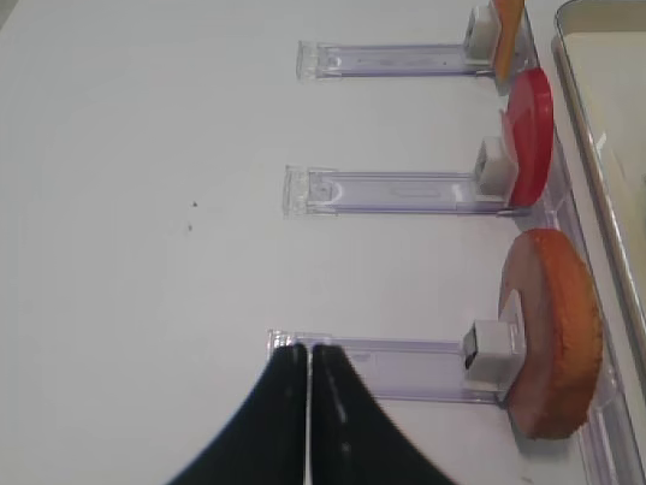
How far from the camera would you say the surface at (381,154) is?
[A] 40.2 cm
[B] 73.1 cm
A
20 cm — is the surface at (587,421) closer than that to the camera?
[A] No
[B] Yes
A
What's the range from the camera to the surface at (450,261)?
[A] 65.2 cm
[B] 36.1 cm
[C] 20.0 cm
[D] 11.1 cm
B
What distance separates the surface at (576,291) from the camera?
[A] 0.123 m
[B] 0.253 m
B
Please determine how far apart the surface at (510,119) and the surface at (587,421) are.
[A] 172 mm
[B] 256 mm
A
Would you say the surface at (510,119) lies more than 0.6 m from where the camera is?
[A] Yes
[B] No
B
